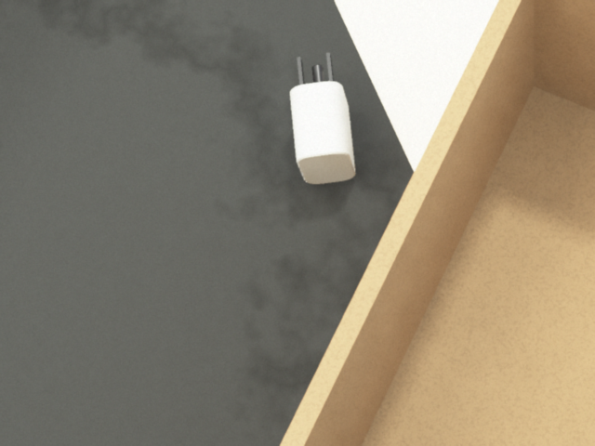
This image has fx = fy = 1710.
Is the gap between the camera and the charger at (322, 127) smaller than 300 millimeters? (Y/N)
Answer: N.
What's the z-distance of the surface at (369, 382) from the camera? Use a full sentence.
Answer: The distance between the lens and the surface at (369, 382) is 660 millimeters.
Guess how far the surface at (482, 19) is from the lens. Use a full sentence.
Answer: The image puts the surface at (482, 19) at a depth of 755 millimeters.
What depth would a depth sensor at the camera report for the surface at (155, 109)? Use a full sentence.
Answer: The estimated depth of the surface at (155, 109) from the camera is 763 millimeters.
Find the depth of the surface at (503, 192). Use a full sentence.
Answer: The range from the camera to the surface at (503, 192) is 728 millimeters.
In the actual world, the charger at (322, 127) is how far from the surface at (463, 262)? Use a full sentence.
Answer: As the crow flies, the charger at (322, 127) to the surface at (463, 262) is 83 millimeters.
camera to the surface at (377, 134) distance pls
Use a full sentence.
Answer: From the lens, the surface at (377, 134) is about 746 millimeters away.
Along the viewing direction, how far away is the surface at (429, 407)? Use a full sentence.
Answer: From the viewpoint of this photo, the surface at (429, 407) is 706 millimeters away.
